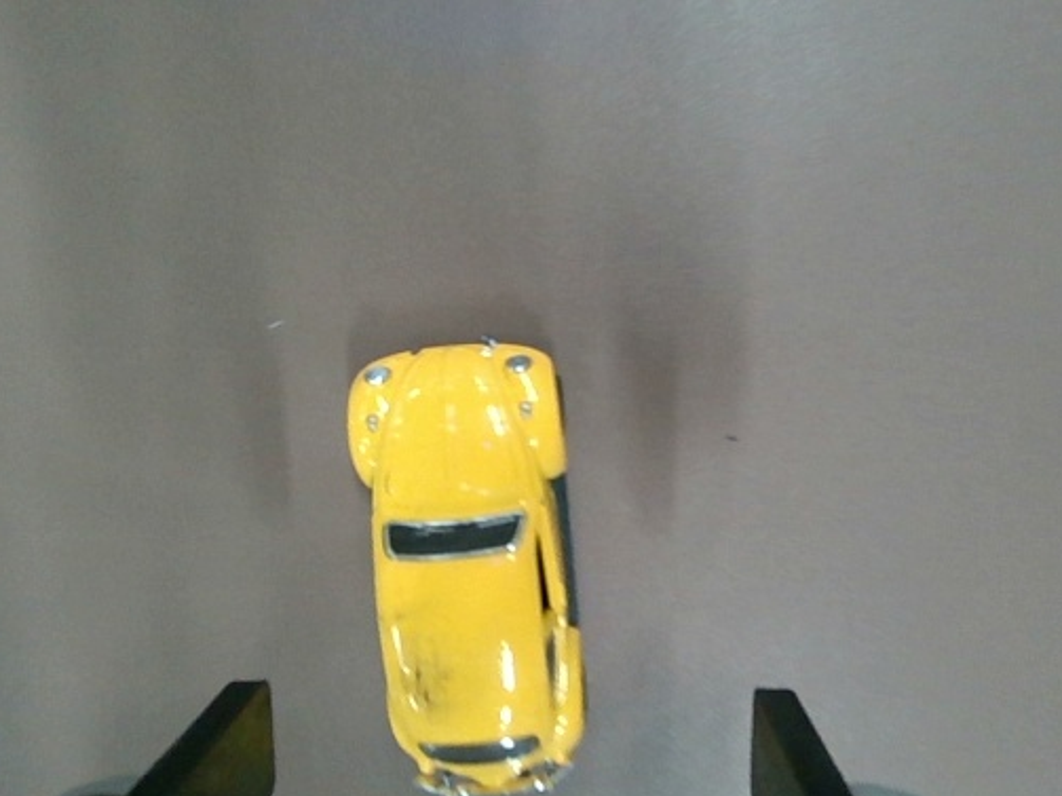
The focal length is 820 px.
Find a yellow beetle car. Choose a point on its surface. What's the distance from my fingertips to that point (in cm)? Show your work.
Where the fingertips would meet: at (519, 704), depth ≈ 16.4 cm
Yellow beetle car: at (457, 446), depth ≈ 17.3 cm
Forward = object depth - fingertip depth = 17.3 - 16.4 = 0.9 cm
Right of the fingertips ≈ -1.4 cm
Down from the fingertips ≈ -5.1 cm
Total distance = √(forward² + right² + down²) = √(0.9² + (-1.4)² + (-5.1)²) = 5.4 cm
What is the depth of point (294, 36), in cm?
18.6
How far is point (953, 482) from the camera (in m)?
0.203
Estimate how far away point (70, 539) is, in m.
0.204
